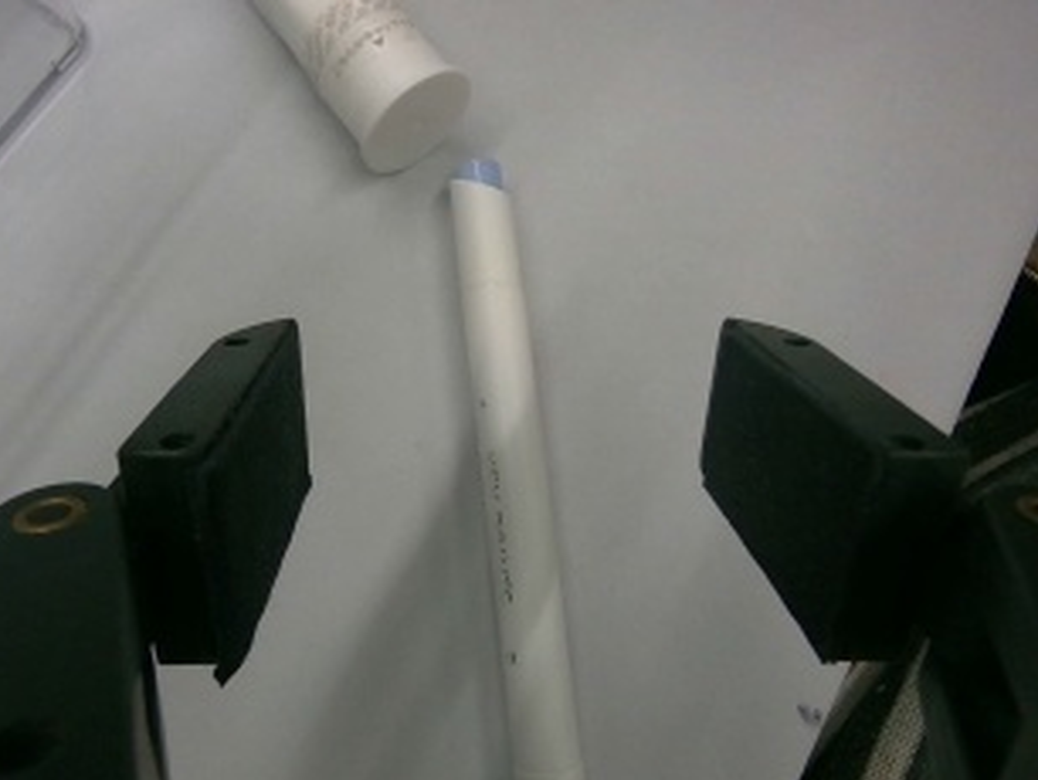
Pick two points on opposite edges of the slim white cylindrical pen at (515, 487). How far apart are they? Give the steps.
Physical size ~ 1.2 cm
Endpoints: (487, 490), (548, 484)
Apparent size = sqrt((548 - 487)**2 + (490 - 484)**2) = 61 px
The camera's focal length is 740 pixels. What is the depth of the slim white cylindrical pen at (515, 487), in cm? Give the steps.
Distance = focal length * physical size / apparent size = 740 * 1.2 / 61 = 14.6 cm
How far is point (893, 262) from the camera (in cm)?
16.6
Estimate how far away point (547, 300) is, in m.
0.158
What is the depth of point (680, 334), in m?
0.158
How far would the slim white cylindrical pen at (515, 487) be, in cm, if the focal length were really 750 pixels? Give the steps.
Distance = focal length * physical size / apparent size = 750 * 1.2 / 61 = 14.8 cm
